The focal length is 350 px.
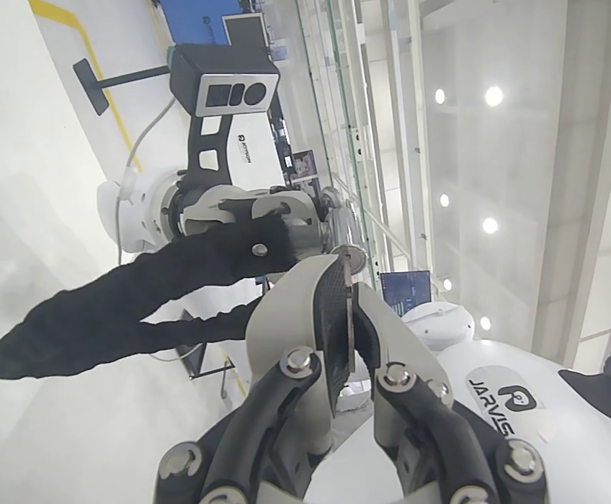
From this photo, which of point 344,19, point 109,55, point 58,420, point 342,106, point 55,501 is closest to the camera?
point 55,501

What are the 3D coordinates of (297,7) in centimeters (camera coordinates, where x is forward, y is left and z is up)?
(477.4, 9.9, 324.1)

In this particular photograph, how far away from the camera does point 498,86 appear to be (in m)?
3.986

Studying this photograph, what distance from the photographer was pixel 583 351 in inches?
158.46

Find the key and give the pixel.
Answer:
(351,262)

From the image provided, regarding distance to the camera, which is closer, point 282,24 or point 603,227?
point 603,227

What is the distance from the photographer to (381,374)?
8.5 centimetres

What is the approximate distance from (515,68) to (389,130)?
195.9cm

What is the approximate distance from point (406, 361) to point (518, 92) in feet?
15.713

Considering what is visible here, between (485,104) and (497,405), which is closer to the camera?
(497,405)

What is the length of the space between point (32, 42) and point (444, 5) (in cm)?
527.5

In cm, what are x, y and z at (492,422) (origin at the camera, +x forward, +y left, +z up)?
(28.8, -17.3, -15.8)

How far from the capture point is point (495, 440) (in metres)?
0.069

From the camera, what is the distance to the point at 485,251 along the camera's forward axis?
4770 mm

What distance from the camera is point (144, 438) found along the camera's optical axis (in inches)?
69.69

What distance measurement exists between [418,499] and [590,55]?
4.882m

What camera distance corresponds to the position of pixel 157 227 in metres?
0.310

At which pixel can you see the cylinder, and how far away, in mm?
[343, 228], 184 mm

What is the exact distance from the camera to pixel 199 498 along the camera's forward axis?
2.60 inches
